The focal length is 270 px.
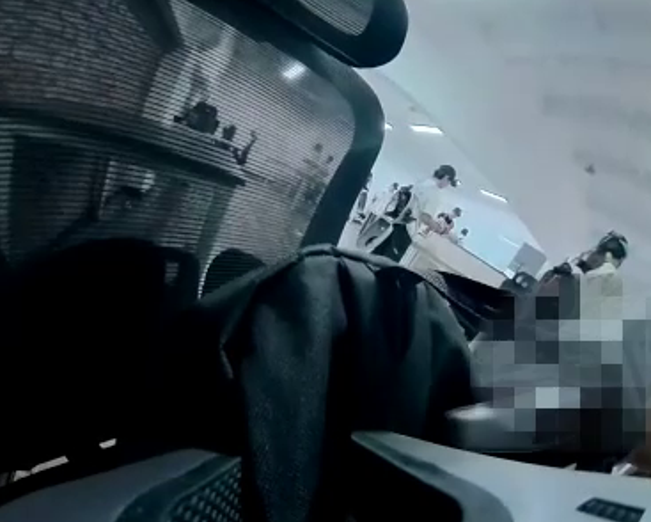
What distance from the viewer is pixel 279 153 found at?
0.308m

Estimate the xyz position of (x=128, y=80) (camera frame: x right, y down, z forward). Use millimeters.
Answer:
(-148, -147, 163)

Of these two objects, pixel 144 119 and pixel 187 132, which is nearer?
pixel 144 119

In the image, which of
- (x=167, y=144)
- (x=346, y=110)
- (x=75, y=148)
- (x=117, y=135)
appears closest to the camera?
(x=75, y=148)

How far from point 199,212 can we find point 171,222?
31mm

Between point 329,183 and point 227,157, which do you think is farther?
point 329,183

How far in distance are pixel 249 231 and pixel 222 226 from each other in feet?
0.118

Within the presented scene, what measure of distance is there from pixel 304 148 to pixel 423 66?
121.51 inches

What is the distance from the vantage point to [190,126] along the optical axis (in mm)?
223

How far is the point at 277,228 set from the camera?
340 mm

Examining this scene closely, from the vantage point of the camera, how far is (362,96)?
36.7cm

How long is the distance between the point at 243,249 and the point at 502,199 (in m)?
4.807

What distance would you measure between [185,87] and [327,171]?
0.212 meters

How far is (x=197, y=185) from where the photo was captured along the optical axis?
24.5 centimetres

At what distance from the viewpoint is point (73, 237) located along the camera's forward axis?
16.6 cm

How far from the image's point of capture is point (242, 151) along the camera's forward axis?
0.272 metres

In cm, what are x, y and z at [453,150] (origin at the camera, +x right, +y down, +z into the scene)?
(173.1, -154.3, 345.7)

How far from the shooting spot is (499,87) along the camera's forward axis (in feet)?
8.630

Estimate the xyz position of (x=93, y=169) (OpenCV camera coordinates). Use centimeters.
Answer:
(-18.0, -8.0, 16.8)

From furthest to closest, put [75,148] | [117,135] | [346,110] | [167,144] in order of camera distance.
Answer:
[346,110], [167,144], [117,135], [75,148]

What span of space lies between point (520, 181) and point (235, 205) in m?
4.629

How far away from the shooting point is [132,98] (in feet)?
0.566

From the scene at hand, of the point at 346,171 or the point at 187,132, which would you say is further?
the point at 346,171
